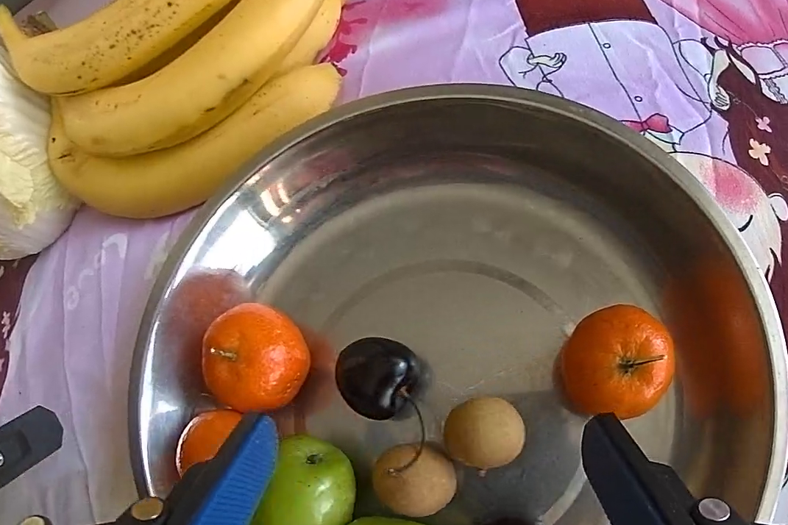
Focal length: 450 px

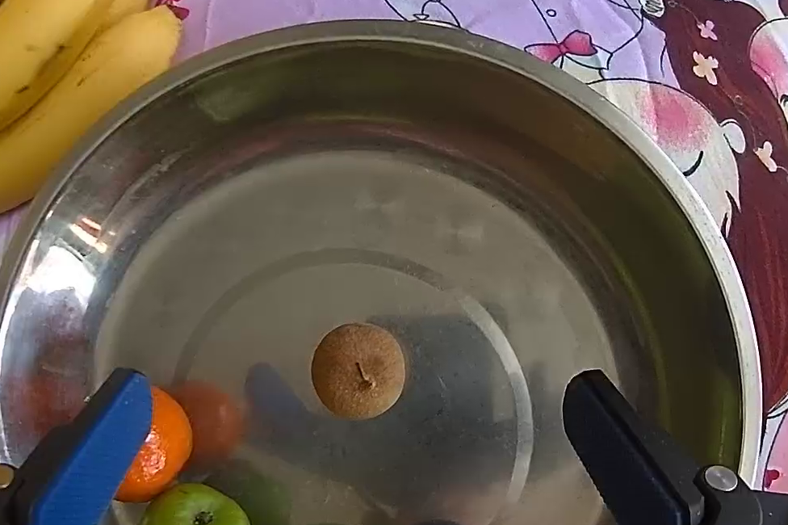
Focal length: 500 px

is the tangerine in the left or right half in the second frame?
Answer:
left
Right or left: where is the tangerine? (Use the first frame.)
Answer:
right
